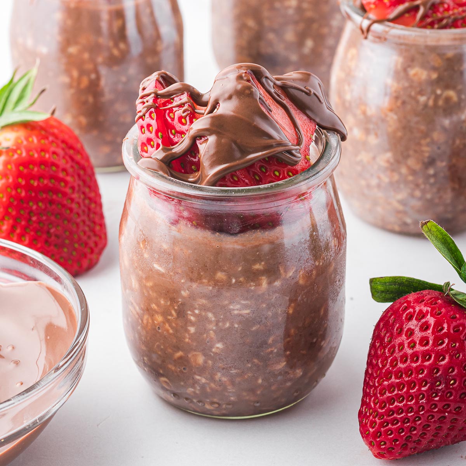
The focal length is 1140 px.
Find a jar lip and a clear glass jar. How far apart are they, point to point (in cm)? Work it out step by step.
Jar lip: at (247, 192), depth: about 32.1 cm
Clear glass jar: at (233, 286), depth: about 33.4 cm
Gap in the image plane: about 2.8 cm
Depth gap = 33.4 - 32.1 = 1.3 cm
Distance = sqrt(gap in the image plane^2 + depth gap^2) = sqrt(2.8^2 + 1.3^2) = 3.1 cm
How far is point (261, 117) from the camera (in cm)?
32.4
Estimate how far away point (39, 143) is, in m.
0.43
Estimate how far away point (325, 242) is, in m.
0.35
